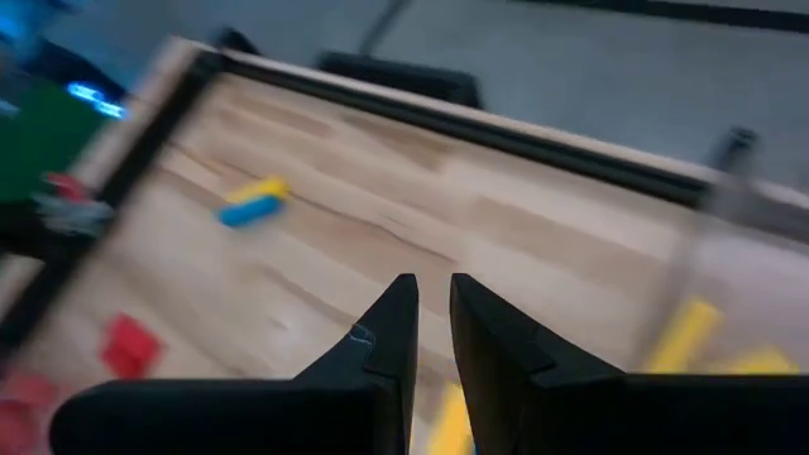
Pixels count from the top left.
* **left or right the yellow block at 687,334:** Right
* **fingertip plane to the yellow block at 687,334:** 0.154 meters
